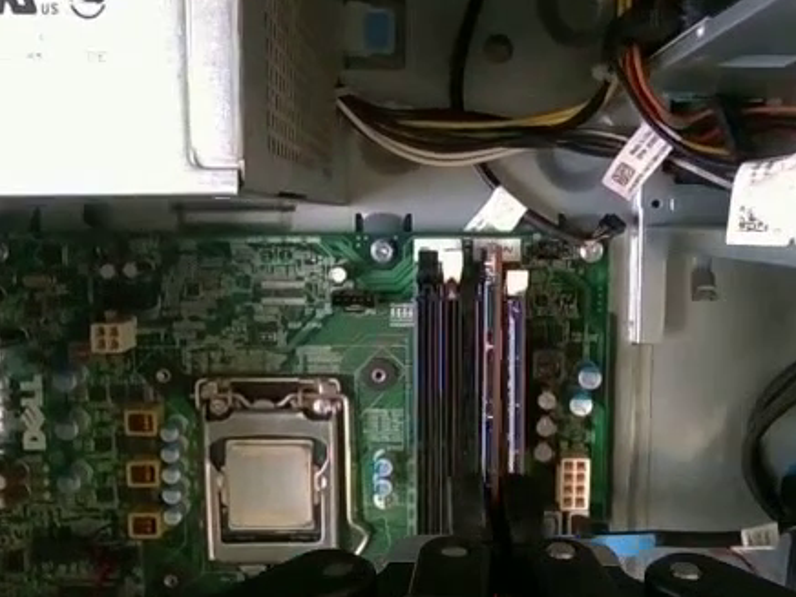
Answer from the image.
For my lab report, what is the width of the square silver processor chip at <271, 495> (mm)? Close to 30 mm.
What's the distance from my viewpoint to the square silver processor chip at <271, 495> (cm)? Roughly 25.0 cm.
